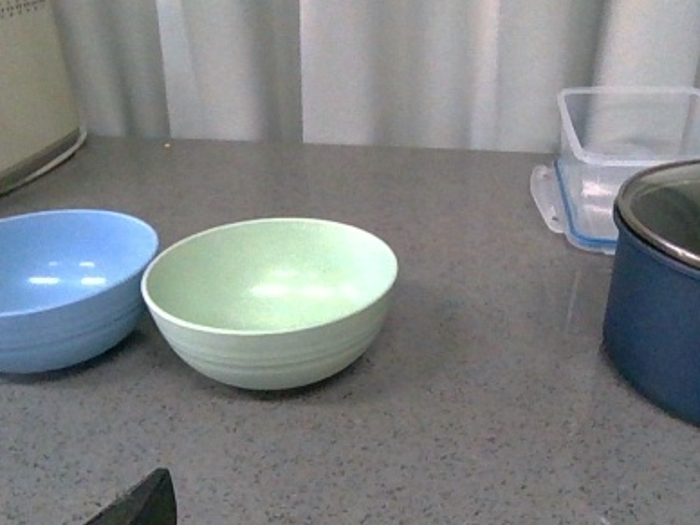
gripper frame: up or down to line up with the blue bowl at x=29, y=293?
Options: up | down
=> down
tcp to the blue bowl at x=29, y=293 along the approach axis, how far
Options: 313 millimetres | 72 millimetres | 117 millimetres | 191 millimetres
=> 313 millimetres
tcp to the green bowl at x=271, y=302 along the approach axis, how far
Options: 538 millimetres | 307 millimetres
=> 307 millimetres
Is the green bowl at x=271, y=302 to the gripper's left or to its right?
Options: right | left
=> left
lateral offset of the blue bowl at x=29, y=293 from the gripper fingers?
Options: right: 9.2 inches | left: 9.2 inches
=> left: 9.2 inches
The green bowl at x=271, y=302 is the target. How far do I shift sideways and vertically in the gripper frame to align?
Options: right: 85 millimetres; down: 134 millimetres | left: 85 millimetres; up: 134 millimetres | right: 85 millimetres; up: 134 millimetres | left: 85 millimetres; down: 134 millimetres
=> left: 85 millimetres; down: 134 millimetres
